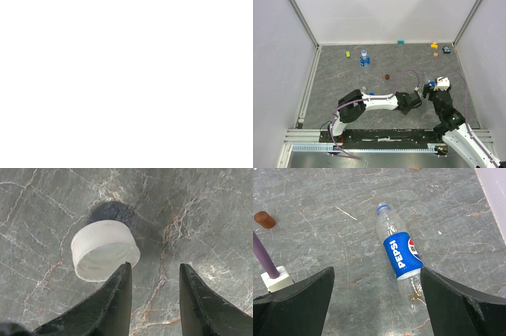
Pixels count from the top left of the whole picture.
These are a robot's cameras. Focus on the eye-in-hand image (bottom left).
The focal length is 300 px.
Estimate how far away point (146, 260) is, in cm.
16.0
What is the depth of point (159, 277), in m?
0.164
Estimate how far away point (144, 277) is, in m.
0.164
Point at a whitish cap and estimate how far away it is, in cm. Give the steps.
Pixel: (103, 248)
Edges: (73, 263), (132, 235)
Apparent size = sqrt((132 - 73)**2 + (263 - 235)**2) = 65 px
Actual size ~ 3.1 cm
Depth = focal length * actual size / apparent size = 300 * 3.1 / 65 = 14.3 cm
